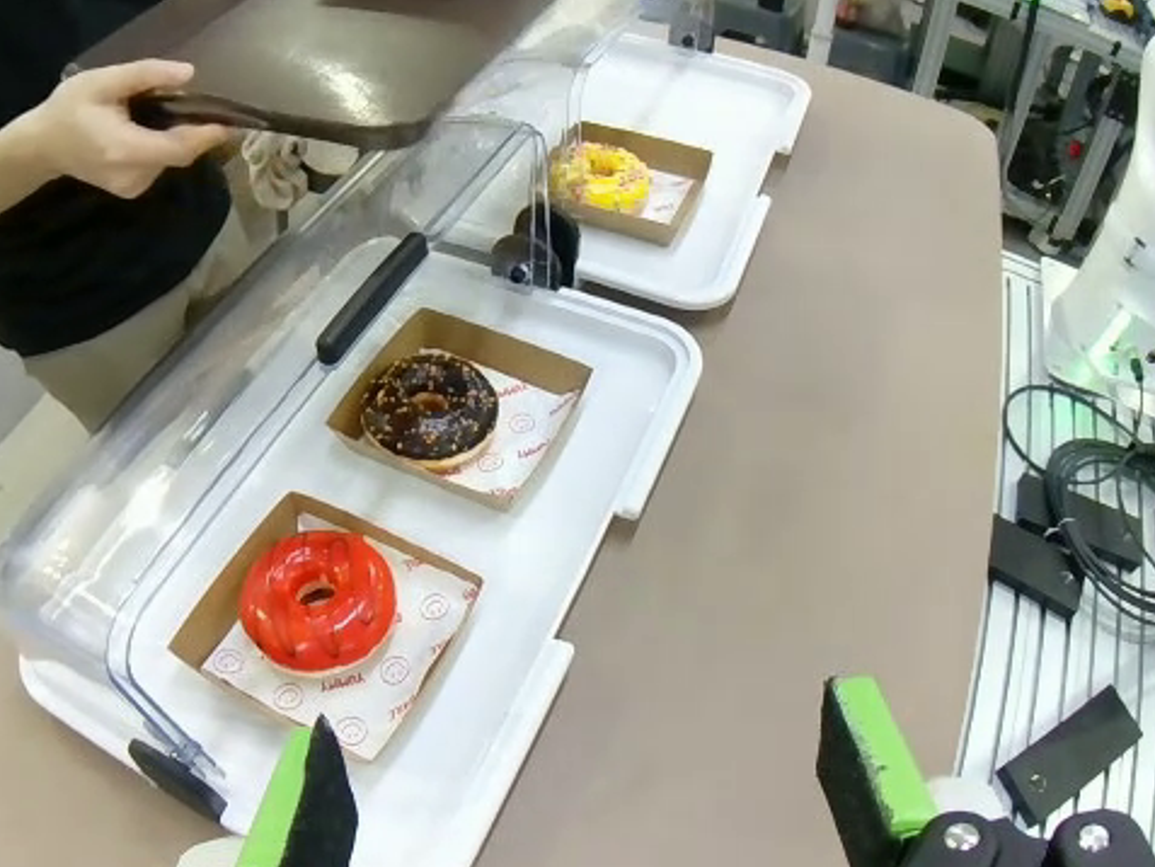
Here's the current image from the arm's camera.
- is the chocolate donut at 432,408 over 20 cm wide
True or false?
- False
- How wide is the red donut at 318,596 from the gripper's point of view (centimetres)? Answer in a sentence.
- Side to side, the width of the red donut at 318,596 is about 8.9 cm.
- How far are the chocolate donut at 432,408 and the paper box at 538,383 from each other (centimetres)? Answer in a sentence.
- The chocolate donut at 432,408 and the paper box at 538,383 are 8.5 cm apart.
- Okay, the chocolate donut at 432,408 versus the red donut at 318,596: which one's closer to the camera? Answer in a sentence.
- Of the red donut at 318,596 and the chocolate donut at 432,408, the one nearer the lens is the red donut.
